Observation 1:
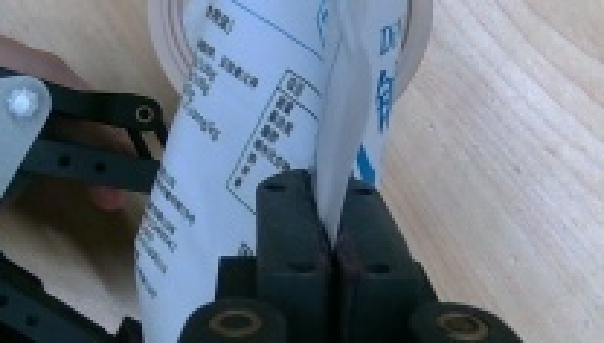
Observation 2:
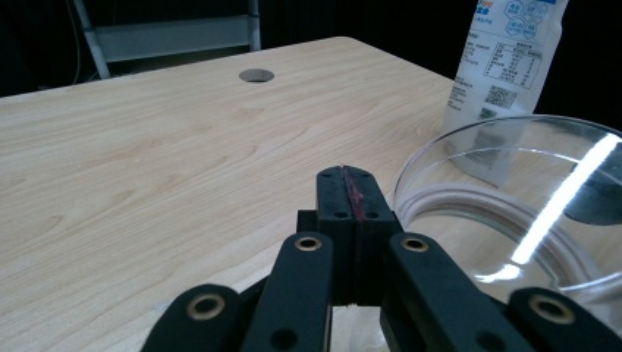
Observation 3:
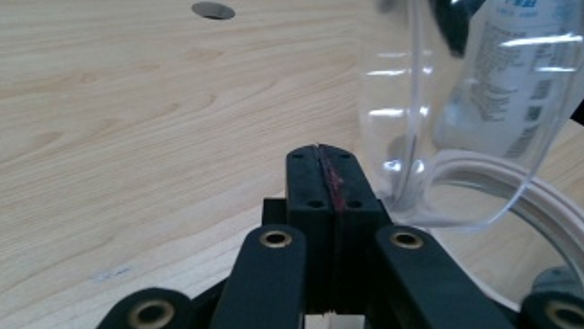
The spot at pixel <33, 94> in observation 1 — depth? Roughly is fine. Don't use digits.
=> One hundred fifteen millimetres
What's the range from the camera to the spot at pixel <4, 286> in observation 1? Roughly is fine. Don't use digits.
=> One hundred sixty-six millimetres
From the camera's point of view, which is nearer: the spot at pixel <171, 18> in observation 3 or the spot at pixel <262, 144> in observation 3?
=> The spot at pixel <262, 144> in observation 3
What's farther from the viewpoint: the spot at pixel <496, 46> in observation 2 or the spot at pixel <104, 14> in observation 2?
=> The spot at pixel <104, 14> in observation 2
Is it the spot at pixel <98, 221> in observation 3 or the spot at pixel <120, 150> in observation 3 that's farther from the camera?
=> The spot at pixel <120, 150> in observation 3
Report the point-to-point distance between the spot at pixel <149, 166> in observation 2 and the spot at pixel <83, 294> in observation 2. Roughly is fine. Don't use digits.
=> One hundred twenty-three millimetres
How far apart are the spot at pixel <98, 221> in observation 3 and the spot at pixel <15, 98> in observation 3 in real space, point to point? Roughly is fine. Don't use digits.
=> One hundred twenty-eight millimetres
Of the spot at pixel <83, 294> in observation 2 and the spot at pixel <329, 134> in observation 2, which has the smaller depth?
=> The spot at pixel <83, 294> in observation 2
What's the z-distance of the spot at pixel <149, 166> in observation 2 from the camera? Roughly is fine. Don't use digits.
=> Two hundred eighty-five millimetres
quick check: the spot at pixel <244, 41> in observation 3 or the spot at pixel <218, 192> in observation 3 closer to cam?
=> The spot at pixel <218, 192> in observation 3
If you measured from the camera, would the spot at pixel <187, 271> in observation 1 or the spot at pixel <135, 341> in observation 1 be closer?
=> The spot at pixel <187, 271> in observation 1
